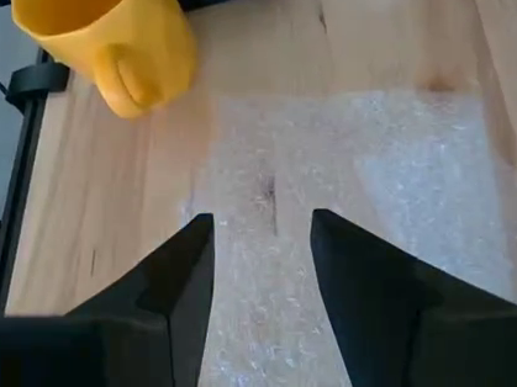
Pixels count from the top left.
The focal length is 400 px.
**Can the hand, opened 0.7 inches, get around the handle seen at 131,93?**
Nope.

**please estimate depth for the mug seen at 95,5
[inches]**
10.6 inches.

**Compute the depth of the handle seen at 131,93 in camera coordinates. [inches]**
9.1 inches.

